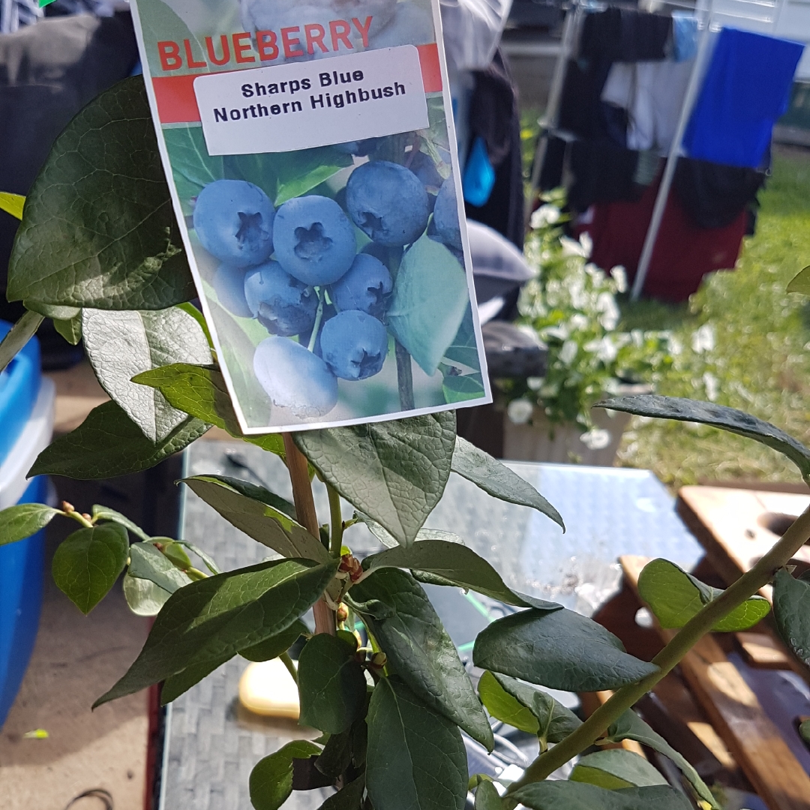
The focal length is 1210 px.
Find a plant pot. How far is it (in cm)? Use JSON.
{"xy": [567, 436], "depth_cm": 310.0}
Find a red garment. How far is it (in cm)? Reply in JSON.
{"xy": [670, 244], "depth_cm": 478.9}
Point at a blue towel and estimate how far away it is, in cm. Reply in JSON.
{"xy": [742, 98], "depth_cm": 434.1}
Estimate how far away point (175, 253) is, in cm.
116.0
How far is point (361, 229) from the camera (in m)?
1.175
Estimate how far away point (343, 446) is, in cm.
116.9
